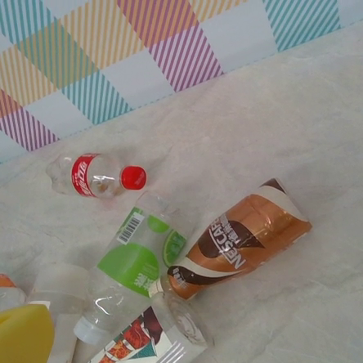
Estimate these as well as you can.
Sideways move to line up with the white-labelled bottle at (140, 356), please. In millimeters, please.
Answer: 51 mm to the left
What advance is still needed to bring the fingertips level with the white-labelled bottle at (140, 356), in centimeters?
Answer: 10 cm
